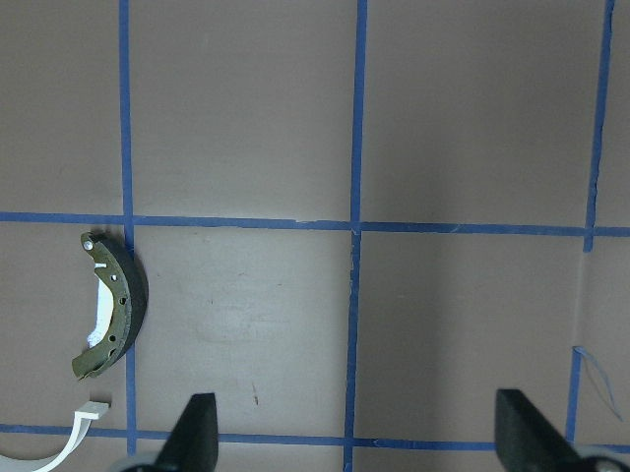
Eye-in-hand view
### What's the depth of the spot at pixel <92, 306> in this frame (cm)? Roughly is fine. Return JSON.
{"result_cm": 49}

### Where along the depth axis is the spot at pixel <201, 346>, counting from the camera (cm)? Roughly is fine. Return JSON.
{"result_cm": 49}

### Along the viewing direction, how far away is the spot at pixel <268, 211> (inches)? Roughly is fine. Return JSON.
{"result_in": 19}

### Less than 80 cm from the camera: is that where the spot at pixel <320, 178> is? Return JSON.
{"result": true}

